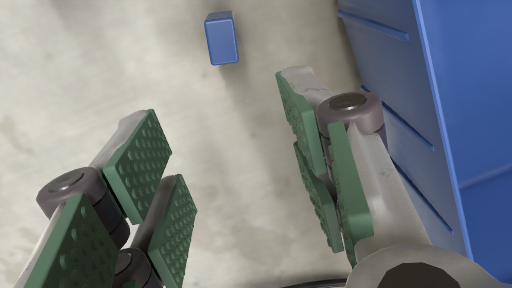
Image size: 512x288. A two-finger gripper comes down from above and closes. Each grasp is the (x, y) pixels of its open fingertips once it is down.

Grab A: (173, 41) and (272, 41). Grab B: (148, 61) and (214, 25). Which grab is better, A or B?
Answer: A

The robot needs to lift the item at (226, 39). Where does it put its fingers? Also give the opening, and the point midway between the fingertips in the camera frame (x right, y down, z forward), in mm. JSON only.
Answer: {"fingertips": [[192, 37], [253, 31]], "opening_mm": 40, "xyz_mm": [-22, -72, 233]}

